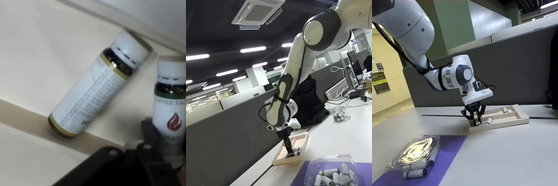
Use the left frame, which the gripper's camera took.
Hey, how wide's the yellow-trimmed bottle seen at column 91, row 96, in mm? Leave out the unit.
25
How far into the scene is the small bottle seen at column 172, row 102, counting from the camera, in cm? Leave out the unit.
14.3
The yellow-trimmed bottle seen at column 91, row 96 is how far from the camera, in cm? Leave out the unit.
14.8
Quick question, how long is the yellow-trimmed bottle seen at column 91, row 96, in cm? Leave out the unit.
8.0
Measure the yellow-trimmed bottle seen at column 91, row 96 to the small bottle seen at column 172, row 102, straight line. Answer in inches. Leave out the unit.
1.9
